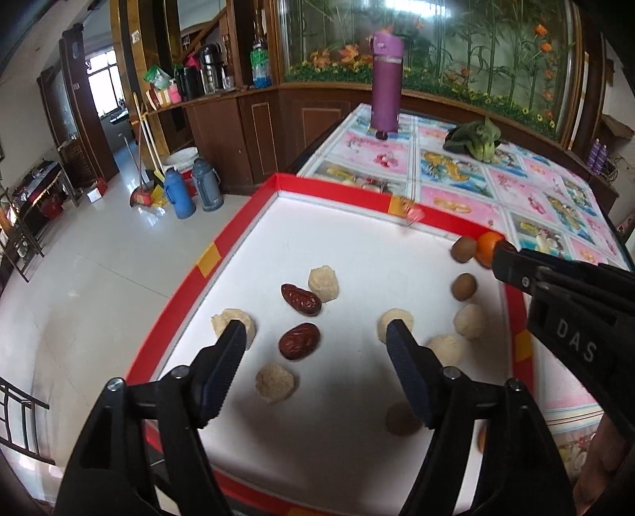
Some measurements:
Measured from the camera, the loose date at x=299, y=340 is 14.2cm away.
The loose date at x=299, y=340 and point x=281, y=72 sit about 148.9cm from each other.
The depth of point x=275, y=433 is 11.9cm.
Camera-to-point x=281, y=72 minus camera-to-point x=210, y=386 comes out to 102.0cm.
